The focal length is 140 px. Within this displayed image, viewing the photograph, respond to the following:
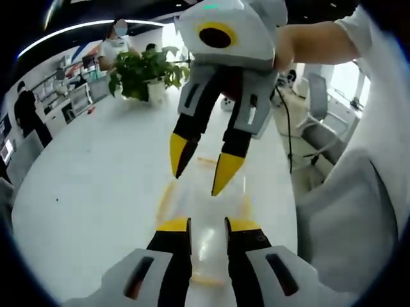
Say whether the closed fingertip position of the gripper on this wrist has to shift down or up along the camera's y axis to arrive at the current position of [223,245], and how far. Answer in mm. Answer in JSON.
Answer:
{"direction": "down", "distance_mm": 96}

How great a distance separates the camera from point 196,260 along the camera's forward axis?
0.160 m

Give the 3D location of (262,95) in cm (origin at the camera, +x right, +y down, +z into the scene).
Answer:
(4.7, -5.1, 10.4)

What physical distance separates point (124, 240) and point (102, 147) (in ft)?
1.030

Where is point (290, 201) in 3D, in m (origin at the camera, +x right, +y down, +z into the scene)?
(0.169, 0.100, 0.234)

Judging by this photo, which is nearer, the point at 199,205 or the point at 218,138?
the point at 199,205

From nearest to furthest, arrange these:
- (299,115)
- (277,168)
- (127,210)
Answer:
(127,210) → (277,168) → (299,115)

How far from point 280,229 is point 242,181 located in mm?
128

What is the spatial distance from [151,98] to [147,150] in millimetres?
293

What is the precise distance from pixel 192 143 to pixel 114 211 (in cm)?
22.1

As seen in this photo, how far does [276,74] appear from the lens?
95 millimetres

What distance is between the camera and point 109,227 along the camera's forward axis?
0.585ft

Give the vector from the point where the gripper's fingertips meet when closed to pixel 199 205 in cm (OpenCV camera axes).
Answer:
(-1.4, 4.4, 11.0)

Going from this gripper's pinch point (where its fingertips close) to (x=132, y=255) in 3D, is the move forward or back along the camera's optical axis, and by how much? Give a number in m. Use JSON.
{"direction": "back", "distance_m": 0.078}

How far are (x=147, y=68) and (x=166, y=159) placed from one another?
0.392 meters

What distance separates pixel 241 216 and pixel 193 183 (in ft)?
0.374

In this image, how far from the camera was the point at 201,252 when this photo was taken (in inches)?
6.74

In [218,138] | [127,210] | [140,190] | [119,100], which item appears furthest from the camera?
[119,100]

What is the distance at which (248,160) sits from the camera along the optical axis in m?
0.321

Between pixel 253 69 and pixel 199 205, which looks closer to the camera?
pixel 253 69

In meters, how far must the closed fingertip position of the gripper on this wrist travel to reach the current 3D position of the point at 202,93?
0.110

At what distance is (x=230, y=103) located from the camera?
49.5 centimetres

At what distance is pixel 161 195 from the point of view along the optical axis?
24.6 cm

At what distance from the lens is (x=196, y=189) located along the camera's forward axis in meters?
0.261

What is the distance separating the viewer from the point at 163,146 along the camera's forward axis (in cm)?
35.1

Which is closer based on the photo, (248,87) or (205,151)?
(248,87)

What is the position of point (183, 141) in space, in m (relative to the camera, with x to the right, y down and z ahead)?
(-0.025, -0.012, 0.133)
